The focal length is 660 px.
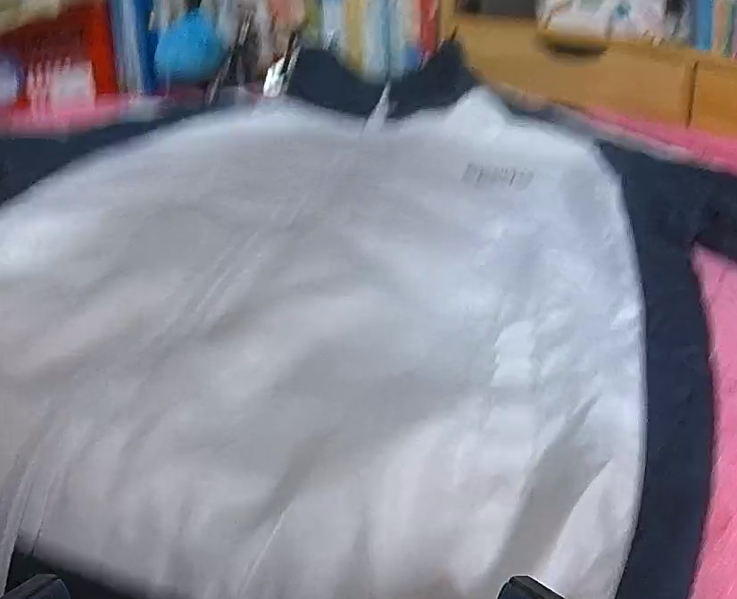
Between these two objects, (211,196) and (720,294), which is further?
(211,196)

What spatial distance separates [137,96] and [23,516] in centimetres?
64.7

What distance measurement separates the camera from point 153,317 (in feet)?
0.950

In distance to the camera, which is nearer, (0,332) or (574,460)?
(574,460)

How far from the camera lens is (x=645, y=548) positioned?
0.600 ft

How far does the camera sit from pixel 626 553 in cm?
18.1

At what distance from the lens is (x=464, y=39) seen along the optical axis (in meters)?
0.645

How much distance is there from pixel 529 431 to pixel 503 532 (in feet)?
0.151

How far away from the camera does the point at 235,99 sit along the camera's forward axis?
63.5 cm

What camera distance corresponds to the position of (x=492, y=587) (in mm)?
172

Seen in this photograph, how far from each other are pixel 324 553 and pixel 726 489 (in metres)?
0.150

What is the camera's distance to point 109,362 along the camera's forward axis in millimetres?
257

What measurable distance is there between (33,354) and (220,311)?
0.277ft

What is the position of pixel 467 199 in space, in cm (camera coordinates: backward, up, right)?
(-41.2, 6.2, 6.1)

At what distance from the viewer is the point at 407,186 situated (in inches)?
16.98

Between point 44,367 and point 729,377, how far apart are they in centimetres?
29.6

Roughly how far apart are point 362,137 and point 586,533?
40.0 centimetres

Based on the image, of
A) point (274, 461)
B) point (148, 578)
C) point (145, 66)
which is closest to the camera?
point (148, 578)

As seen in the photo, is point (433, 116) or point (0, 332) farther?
point (433, 116)

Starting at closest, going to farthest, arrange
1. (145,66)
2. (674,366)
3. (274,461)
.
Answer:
(274,461), (674,366), (145,66)

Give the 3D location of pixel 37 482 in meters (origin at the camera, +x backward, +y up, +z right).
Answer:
(-0.194, -0.056, -0.106)

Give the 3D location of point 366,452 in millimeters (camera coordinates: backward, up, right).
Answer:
(-212, -48, 0)

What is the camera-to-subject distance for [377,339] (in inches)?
10.81
